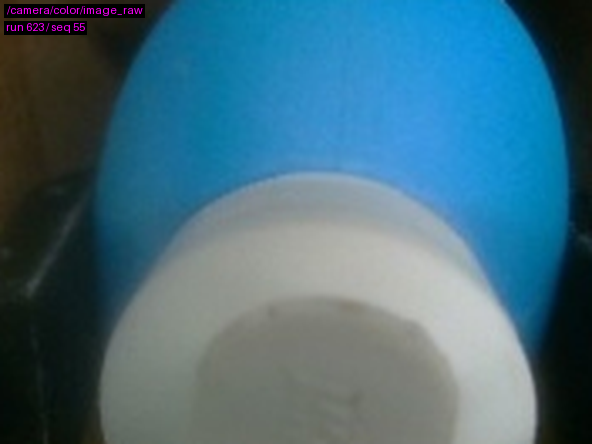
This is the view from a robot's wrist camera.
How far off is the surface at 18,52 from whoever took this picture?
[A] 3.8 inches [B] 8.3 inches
[A]

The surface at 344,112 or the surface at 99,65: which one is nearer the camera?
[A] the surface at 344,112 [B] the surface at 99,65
[A]

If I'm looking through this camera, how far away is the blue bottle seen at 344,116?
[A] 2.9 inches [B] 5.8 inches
[A]

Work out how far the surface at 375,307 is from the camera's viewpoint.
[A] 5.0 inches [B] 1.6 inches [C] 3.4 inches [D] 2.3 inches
[D]

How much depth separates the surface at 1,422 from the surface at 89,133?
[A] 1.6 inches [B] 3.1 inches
[A]

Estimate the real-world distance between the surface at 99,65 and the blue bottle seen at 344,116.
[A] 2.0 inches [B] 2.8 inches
[B]

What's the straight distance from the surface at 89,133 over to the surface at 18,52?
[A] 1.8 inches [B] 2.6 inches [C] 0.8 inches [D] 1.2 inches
[C]

